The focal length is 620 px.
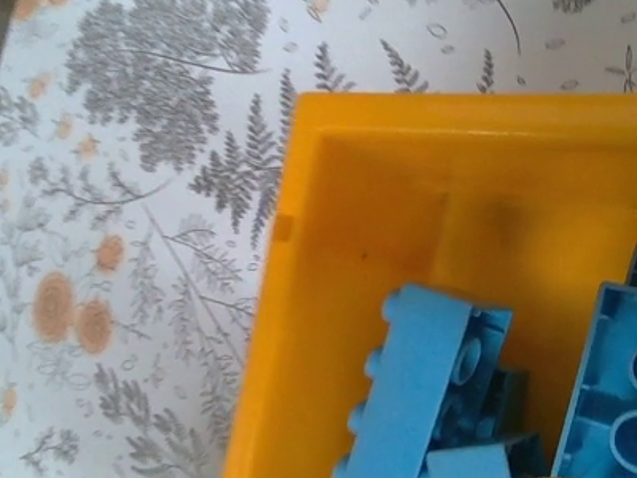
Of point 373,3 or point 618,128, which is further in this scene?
point 373,3

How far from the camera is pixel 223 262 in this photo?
0.275 metres

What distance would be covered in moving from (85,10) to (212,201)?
171mm

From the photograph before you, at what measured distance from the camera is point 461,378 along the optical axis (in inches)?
6.36

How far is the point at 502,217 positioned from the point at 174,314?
15.9 centimetres

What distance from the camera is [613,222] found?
0.598ft

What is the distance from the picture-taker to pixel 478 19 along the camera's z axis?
0.223 meters

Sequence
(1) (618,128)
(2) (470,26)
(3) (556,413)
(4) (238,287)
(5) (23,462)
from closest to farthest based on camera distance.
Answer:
(1) (618,128), (3) (556,413), (2) (470,26), (4) (238,287), (5) (23,462)

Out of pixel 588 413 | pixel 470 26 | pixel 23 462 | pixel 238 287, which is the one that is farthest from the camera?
pixel 23 462

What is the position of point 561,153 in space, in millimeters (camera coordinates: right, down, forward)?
(51, -18, 133)

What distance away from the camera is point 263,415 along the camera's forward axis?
15.3cm

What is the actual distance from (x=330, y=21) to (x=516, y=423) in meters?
0.173

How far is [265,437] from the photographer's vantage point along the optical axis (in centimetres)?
15.4

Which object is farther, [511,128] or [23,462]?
[23,462]

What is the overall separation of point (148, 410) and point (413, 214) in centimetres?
16.8

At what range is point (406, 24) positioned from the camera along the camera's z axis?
0.240 metres

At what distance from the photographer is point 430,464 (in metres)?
0.147

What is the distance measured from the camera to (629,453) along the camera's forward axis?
13.3 centimetres

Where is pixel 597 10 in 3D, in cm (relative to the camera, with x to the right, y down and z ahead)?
(8.8, -7.1, 20.0)

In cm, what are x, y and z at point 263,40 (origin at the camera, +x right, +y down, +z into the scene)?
(-2.5, -8.8, 28.2)

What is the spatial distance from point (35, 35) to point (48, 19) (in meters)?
0.015

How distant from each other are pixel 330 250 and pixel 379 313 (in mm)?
32

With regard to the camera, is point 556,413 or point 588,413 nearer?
point 588,413
